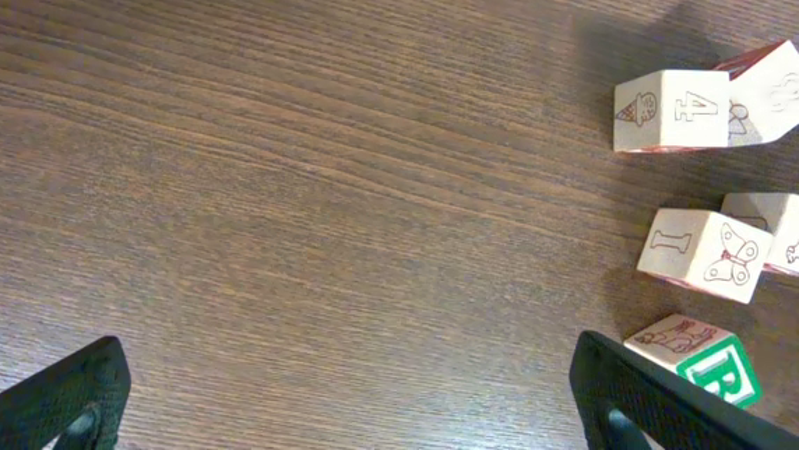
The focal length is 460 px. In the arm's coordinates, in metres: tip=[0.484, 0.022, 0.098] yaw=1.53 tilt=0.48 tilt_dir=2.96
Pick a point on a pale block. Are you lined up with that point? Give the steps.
Pale block: pixel (669, 105)
Spot straight below the gripper: (334, 280)
Offset right in the image ~ 0.131 m
Offset up in the image ~ 0.073 m
Image right, in the arm's axes = (cos(yaw), sin(yaw)) = (cos(1.53), sin(1.53)) = (0.041, 0.999)
Image up, in the arm's axes = (-sin(yaw), cos(yaw)) = (-0.999, 0.041)
Move = offset right * image right + offset up * image up = 0.131 * (0.041, 0.999) + 0.073 * (-0.999, 0.041) = (-0.068, 0.134) m
Goal = tip + move = (0.484, 0.022) + (-0.068, 0.134) = (0.416, 0.156) m
Length of the move = sqrt((-0.068)**2 + 0.134**2) = 0.150 m
Lined up (within 0.02 m)? 0.150 >= 0.02, so no
